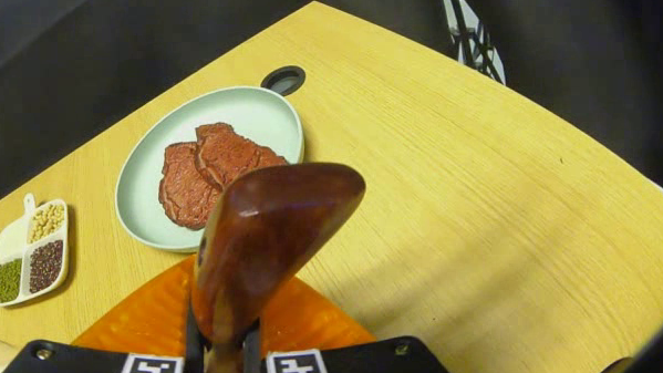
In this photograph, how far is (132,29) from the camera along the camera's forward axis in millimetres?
448

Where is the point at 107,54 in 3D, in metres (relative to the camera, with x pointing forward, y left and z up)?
(0.454, 0.357, 0.236)

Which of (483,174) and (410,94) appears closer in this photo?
(483,174)

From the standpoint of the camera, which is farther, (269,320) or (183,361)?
(269,320)

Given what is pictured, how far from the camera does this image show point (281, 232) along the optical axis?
78 millimetres

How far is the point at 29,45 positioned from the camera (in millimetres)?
365

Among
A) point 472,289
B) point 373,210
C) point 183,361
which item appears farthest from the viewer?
point 373,210

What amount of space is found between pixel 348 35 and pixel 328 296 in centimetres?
33.2

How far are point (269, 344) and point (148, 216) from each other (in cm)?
25.8

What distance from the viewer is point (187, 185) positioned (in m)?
0.311

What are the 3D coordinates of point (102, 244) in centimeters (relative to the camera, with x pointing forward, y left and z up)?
(30.9, 22.6, -8.0)

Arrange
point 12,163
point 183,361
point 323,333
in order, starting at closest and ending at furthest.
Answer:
point 183,361 < point 323,333 < point 12,163

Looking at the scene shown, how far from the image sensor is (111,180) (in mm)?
364

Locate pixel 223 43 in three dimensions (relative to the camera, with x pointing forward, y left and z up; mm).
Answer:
(543, 179, 277)

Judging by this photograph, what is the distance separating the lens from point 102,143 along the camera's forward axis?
1.361ft

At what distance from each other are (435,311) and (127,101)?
0.584 m

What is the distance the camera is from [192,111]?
36.2 centimetres

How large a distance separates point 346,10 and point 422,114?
1.307ft

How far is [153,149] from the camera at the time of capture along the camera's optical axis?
1.160 ft

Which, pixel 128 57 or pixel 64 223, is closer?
pixel 64 223

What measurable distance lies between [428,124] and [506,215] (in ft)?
0.371

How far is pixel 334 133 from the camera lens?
0.319 metres

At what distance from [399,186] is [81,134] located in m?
0.556
